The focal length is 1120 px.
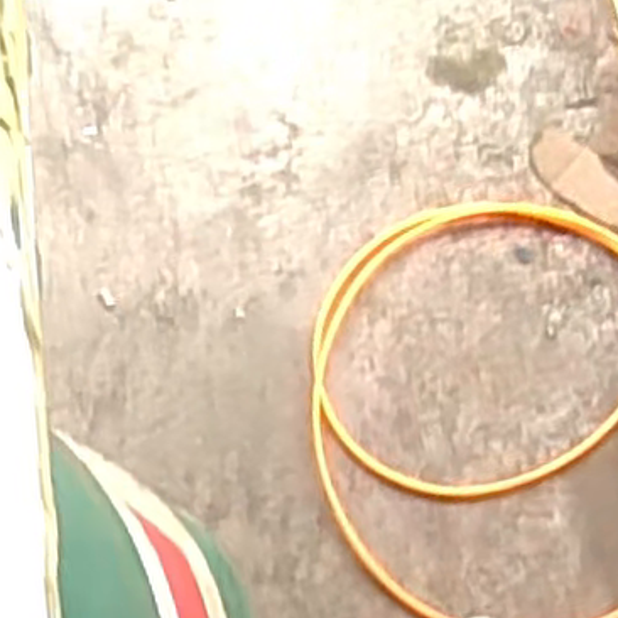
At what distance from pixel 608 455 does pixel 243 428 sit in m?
0.503

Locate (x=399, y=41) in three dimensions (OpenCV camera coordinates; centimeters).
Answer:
(13.8, -40.9, 171.0)

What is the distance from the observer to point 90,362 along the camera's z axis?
1576 millimetres

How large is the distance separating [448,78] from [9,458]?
4.330 ft

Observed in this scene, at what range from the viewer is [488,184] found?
164.8 centimetres

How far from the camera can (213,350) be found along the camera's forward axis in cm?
156.6

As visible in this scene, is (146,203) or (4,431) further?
(146,203)

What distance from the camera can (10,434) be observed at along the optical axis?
0.501m

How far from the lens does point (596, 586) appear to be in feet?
4.761

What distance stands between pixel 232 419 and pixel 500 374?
1.231ft

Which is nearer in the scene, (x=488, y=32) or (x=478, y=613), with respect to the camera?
(x=478, y=613)

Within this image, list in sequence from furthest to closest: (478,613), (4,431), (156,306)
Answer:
(156,306), (478,613), (4,431)

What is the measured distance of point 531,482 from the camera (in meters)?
1.501

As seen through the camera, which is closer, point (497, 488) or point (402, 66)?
point (497, 488)

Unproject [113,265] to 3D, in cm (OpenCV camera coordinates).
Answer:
(-28.0, -6.2, 162.6)

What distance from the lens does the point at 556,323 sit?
1.573 meters

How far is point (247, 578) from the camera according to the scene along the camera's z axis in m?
1.485

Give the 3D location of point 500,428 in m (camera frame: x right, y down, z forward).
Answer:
(0.262, 0.163, 1.517)

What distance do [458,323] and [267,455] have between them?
324 millimetres

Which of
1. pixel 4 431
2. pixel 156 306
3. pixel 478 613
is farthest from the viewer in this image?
pixel 156 306

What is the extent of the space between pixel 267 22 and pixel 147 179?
1.025 ft

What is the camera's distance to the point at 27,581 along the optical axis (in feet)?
1.581

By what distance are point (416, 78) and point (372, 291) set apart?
1.149 feet
